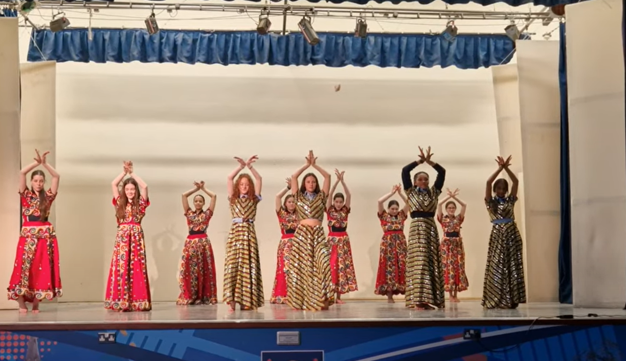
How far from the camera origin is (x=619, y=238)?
710 centimetres

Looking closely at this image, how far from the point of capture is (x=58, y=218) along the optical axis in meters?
9.73

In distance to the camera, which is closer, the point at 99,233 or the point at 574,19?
the point at 574,19

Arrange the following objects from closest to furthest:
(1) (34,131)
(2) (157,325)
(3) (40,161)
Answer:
1. (2) (157,325)
2. (3) (40,161)
3. (1) (34,131)

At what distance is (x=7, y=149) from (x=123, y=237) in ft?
6.29

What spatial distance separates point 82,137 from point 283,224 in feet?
10.5

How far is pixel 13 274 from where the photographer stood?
6901 mm

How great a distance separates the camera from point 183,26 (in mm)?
9896

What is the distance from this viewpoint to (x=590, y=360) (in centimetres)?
539

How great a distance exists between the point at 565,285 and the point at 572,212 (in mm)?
1892

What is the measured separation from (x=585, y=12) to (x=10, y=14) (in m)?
6.32

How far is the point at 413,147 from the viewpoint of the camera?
10.3m

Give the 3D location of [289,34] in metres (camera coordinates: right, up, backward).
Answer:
(-0.30, 1.82, -9.66)

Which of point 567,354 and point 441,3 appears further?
point 441,3

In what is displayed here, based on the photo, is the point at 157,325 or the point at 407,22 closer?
the point at 157,325

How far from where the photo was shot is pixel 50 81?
9326mm

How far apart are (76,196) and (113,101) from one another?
4.28 feet

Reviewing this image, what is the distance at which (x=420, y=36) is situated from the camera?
982cm

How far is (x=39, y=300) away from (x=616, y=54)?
574cm

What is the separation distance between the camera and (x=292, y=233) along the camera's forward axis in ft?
27.3

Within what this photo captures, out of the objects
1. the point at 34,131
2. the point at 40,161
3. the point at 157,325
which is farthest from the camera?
the point at 34,131

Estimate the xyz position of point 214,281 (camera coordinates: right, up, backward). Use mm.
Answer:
(-1069, -1105, -8385)

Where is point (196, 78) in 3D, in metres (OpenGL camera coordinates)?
(-1.51, 1.33, -10.06)
